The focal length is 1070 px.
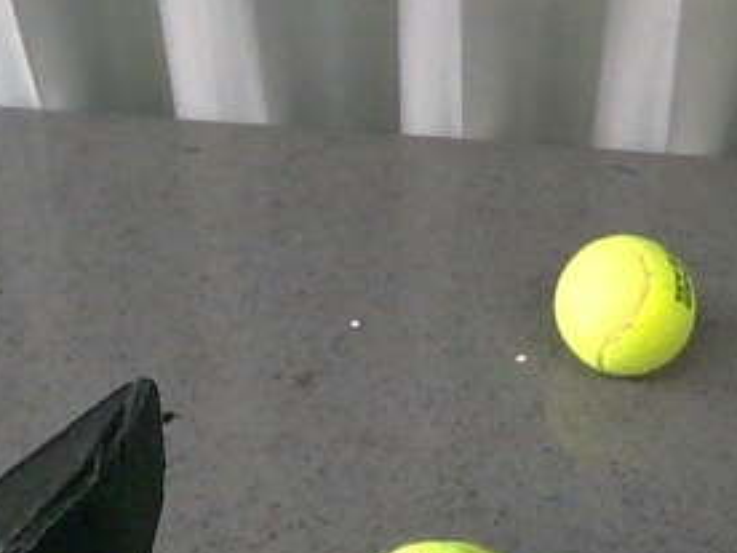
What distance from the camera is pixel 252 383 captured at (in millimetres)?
514

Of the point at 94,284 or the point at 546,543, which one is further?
the point at 94,284

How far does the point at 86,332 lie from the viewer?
548mm

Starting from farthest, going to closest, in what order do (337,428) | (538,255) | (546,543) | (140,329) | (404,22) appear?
(404,22), (538,255), (140,329), (337,428), (546,543)

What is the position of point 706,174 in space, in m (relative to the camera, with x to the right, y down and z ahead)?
(0.219, -0.065, 0.671)

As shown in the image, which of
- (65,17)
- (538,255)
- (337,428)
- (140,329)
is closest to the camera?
(337,428)

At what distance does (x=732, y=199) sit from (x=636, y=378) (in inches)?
7.73

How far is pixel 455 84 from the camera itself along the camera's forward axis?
0.680m

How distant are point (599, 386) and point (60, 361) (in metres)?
0.258

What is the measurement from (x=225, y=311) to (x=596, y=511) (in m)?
0.219

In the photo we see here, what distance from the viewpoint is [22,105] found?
75.4 cm

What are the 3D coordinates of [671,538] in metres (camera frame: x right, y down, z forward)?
(0.123, 0.106, 0.429)

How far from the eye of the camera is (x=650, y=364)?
492mm

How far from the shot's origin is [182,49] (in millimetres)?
712

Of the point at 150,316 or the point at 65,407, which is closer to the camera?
the point at 65,407

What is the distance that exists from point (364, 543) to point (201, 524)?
66 millimetres

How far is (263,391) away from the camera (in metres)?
0.509

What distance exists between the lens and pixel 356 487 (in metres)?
0.458

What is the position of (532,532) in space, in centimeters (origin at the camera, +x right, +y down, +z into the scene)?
(6.7, 10.3, 43.4)

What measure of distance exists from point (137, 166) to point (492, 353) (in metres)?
0.279

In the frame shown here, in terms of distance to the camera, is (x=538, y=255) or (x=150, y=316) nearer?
(x=150, y=316)

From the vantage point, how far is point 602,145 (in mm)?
706

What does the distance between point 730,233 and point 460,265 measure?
6.53 inches
